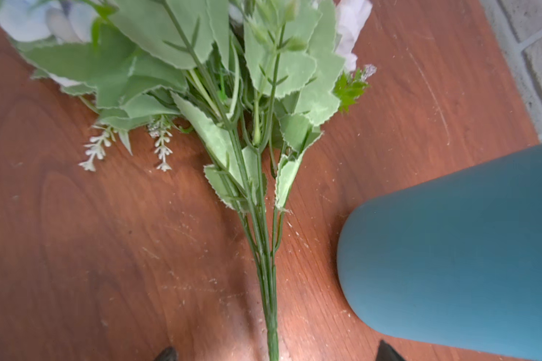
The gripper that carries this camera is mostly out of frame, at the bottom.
The gripper tips — how far from the teal cylindrical vase near (484, 254)? Roughly is fine. 4 inches
